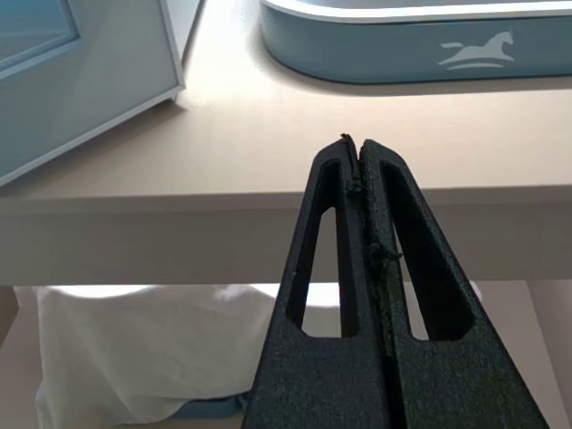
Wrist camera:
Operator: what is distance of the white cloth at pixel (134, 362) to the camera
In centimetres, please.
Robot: 71.3 centimetres.
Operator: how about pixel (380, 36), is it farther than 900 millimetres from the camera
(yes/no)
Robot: No.
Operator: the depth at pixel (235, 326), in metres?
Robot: 0.665 metres.
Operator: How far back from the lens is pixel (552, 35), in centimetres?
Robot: 42.0 centimetres.
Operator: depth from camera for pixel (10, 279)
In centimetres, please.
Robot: 46.2 centimetres.
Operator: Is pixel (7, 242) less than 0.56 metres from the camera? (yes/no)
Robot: Yes.
